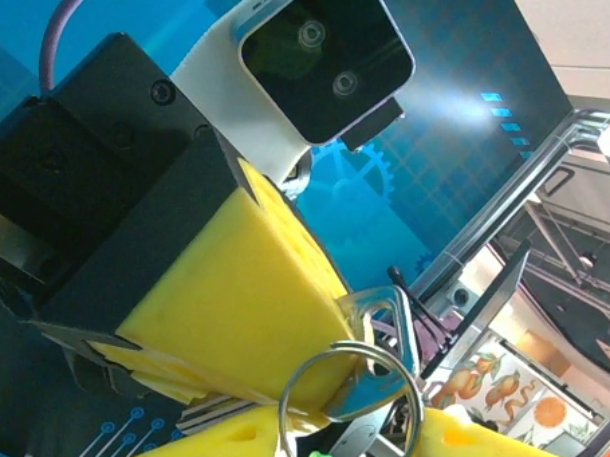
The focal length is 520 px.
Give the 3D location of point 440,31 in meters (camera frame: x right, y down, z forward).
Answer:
(0.189, -0.274, 0.720)

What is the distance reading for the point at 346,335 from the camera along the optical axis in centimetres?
9.3

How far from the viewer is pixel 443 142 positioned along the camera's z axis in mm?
778

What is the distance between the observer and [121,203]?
0.465 ft

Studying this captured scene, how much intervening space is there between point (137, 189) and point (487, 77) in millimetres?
732

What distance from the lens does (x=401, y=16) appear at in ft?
2.29

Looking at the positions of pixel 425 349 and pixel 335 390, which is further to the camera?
pixel 425 349

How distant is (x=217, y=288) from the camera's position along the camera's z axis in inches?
3.76

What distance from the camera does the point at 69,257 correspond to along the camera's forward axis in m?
0.14

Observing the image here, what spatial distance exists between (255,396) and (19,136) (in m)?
0.09

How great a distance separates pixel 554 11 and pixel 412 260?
2.30m

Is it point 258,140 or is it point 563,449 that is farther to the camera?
point 563,449

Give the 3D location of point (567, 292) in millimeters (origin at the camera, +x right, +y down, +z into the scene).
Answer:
(2794, 682, 5324)

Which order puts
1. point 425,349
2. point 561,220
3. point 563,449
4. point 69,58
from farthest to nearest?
point 561,220
point 563,449
point 425,349
point 69,58

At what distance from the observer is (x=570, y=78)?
2883mm

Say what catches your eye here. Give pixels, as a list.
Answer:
- keyring (416, 400)
- silver key (378, 316)

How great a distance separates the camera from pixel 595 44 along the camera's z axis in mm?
2467

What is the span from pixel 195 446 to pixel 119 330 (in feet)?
0.10
